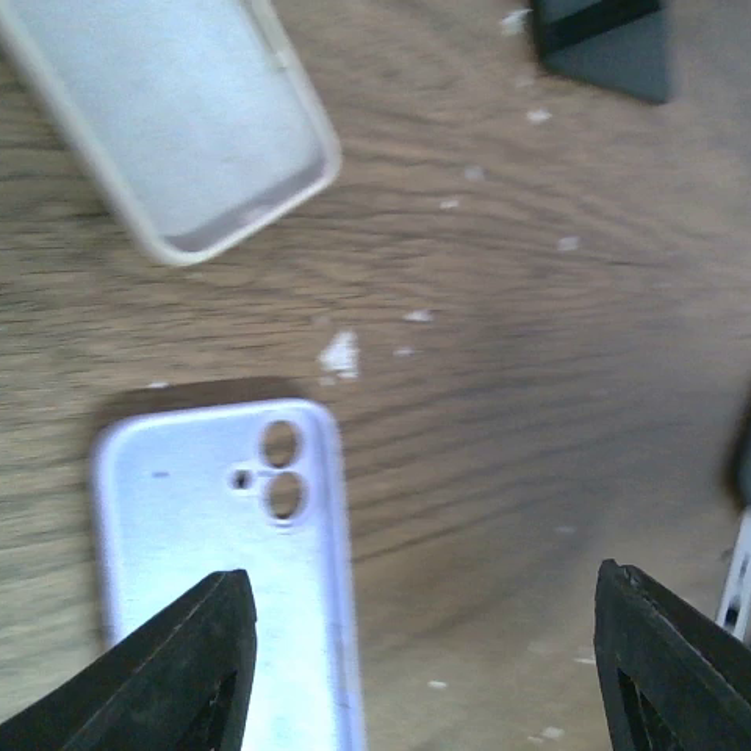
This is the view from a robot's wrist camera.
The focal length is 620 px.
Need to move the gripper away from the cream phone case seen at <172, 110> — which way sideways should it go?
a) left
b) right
b) right
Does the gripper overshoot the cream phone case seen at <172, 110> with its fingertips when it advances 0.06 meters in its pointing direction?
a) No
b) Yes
a) No
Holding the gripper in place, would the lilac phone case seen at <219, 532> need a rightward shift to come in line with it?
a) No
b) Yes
b) Yes
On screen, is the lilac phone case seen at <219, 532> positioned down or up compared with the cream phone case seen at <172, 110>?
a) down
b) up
a) down
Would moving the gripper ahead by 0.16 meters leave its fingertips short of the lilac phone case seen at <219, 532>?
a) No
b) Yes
a) No
